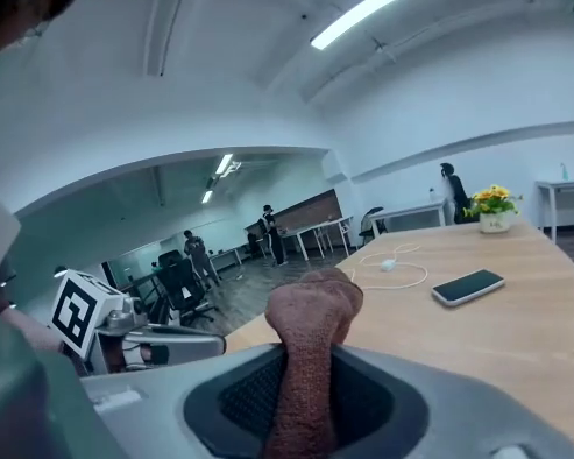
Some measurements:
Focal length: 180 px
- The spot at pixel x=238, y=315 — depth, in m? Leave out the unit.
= 2.30
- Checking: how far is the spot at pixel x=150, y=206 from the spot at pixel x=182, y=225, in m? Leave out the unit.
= 1.19
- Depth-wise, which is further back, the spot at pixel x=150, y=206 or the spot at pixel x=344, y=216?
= spot at pixel x=150, y=206
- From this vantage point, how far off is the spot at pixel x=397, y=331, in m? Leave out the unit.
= 0.24
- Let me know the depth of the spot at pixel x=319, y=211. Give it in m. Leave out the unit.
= 4.05
